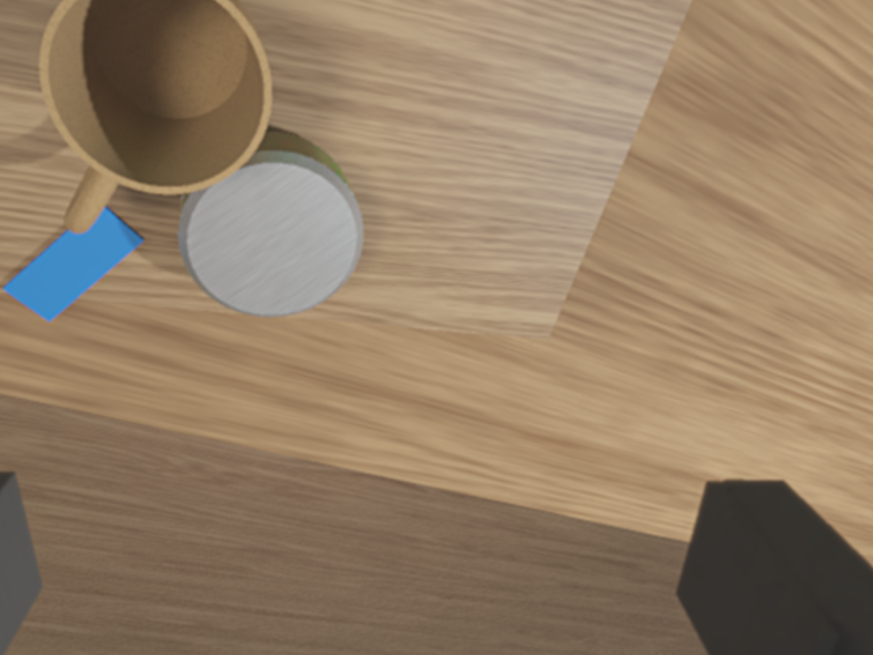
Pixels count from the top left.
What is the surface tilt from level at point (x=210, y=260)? Around 0°.
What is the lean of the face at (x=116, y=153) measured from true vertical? Around 1°.
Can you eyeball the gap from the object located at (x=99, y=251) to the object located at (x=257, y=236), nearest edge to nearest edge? Around 2 cm.
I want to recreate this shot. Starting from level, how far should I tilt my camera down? Around 52°.
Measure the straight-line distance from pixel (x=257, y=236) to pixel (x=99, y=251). Around 8 cm.
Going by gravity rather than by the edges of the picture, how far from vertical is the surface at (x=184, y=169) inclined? Around 1°.
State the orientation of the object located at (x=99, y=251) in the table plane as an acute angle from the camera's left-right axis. Around 34°.
